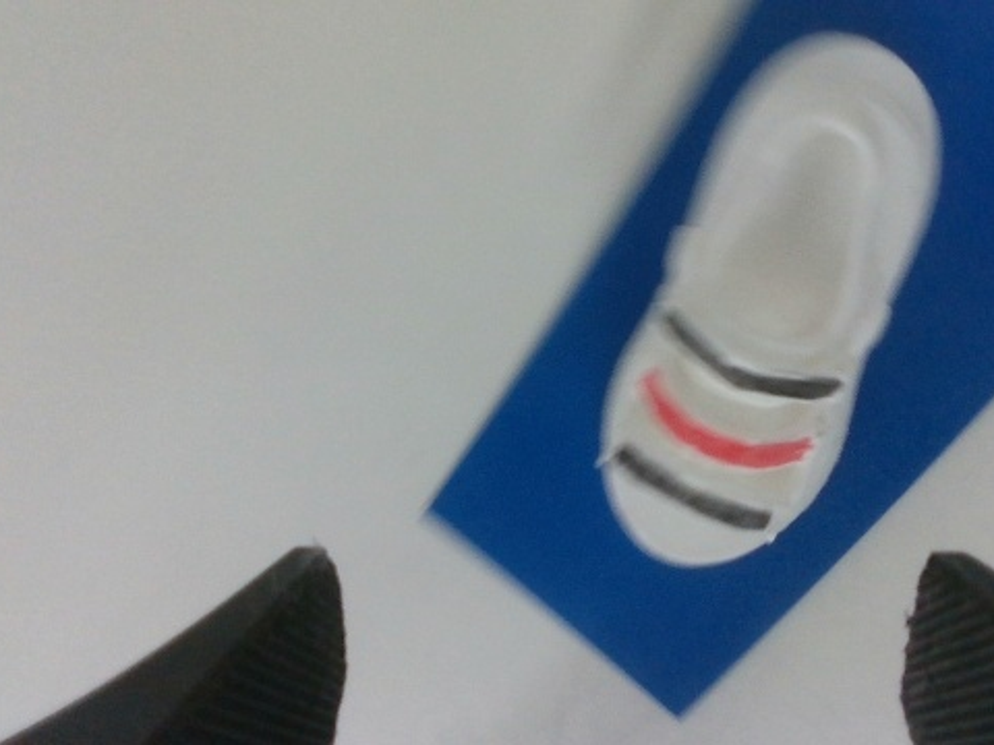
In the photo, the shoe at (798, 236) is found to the right of the gripper.
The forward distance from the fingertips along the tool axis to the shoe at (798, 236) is 13.0 centimetres.
